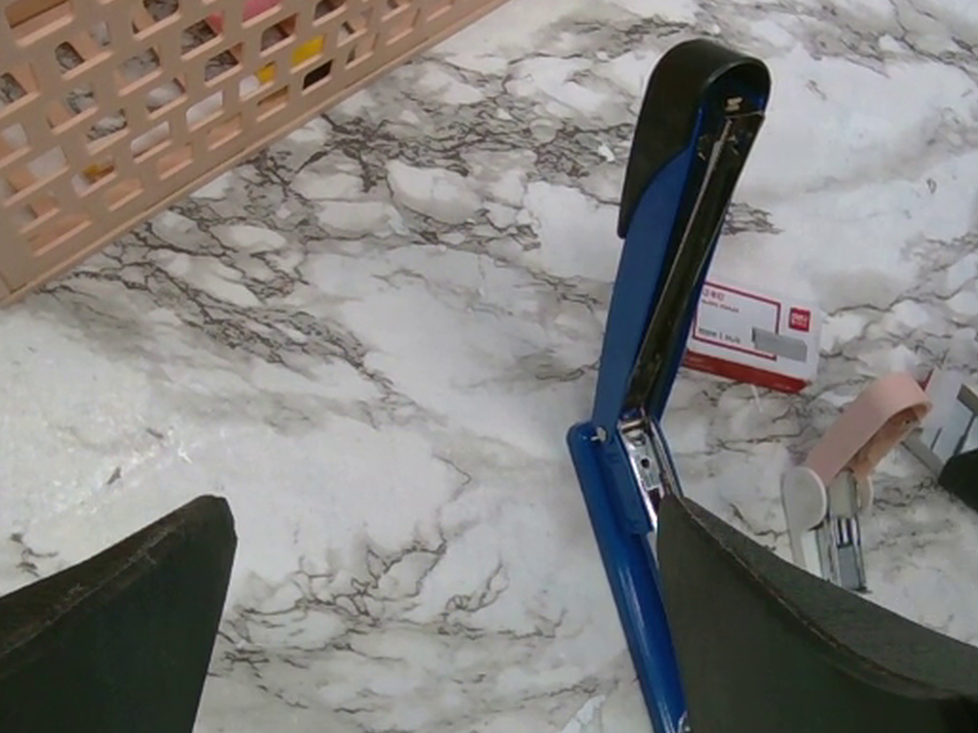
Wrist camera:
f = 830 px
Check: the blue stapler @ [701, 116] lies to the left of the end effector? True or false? false
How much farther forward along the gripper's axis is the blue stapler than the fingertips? about 0.120m
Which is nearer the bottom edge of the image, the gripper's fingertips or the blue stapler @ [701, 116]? the gripper's fingertips
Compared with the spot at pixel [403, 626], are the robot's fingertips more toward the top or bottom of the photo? top
